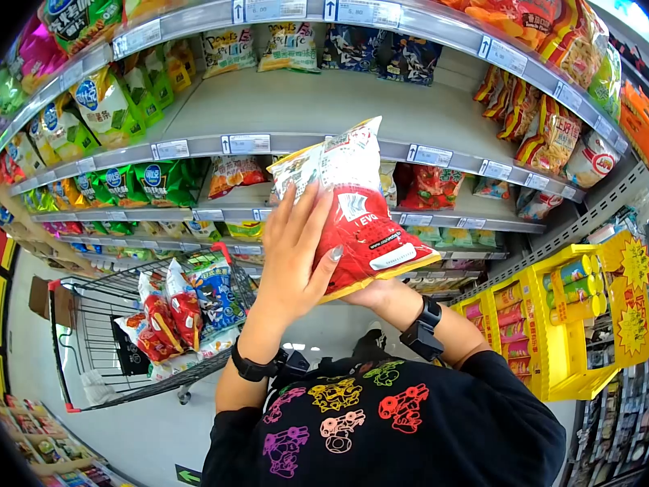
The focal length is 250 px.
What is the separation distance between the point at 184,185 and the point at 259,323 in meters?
0.49

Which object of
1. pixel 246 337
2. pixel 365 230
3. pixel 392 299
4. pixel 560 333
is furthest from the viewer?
pixel 560 333

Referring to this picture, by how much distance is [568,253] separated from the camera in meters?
0.46

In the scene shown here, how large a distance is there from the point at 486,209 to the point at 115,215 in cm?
124.1

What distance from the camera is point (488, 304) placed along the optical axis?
82.1cm

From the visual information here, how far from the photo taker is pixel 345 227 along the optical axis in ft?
0.82

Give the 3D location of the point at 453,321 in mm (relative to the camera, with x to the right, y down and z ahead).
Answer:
(191, 118, 324)

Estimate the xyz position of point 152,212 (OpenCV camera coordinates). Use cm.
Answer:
(-53.2, -9.4, 63.4)

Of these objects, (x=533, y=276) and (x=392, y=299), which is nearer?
(x=392, y=299)

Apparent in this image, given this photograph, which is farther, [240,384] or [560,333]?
[560,333]

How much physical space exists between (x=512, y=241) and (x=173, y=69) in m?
1.48

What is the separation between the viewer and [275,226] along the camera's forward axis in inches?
10.95

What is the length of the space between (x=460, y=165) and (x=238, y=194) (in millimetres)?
556

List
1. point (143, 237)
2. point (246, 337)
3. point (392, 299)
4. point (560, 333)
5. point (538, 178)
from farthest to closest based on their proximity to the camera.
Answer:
point (143, 237) > point (560, 333) > point (538, 178) > point (392, 299) > point (246, 337)

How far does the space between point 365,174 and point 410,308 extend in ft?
0.64

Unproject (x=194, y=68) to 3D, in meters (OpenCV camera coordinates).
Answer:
(-0.416, -0.542, 0.561)

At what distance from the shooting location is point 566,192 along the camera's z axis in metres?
0.46

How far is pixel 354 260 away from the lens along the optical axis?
10.24 inches

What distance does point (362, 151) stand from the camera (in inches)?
11.22

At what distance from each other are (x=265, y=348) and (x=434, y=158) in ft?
1.44

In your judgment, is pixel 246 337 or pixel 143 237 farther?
pixel 143 237

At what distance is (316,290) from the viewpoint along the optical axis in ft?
0.85

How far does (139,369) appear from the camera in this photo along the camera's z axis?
2.151 feet
